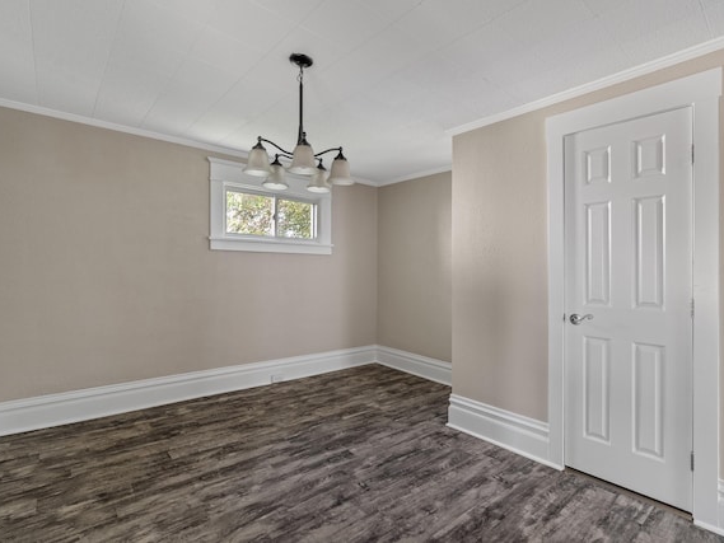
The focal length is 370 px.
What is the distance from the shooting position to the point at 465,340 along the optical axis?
10.2 ft

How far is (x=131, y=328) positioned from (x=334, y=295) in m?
2.25

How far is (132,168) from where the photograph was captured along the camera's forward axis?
11.3ft

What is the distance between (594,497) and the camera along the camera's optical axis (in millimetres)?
2131

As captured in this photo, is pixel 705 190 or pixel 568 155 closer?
pixel 705 190

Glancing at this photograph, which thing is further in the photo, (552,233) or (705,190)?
(552,233)

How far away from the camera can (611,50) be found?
2.00 meters

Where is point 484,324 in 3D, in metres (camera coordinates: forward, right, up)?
(2.95, 0.98, -0.43)

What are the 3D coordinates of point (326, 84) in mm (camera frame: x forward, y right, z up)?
(2455, -231, 1231)

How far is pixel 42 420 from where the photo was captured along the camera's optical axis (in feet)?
9.99

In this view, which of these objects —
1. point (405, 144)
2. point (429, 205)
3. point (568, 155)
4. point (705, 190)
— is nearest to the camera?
point (705, 190)

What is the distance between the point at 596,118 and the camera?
234 cm

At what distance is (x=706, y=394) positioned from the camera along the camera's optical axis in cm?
192

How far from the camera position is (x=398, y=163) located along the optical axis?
4.29m

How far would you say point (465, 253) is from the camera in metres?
3.10

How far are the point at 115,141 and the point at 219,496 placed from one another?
3.05m

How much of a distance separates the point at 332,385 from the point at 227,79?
313 centimetres

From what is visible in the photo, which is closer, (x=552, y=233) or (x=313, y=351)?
(x=552, y=233)

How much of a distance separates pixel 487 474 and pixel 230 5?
2971 millimetres

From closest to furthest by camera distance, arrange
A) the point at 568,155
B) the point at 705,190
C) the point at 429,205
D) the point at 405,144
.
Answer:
1. the point at 705,190
2. the point at 568,155
3. the point at 405,144
4. the point at 429,205

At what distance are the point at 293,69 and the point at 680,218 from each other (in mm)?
2389

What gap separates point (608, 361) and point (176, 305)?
11.9 ft

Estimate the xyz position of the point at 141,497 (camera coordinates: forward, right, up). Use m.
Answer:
(2.15, -1.25, -1.29)
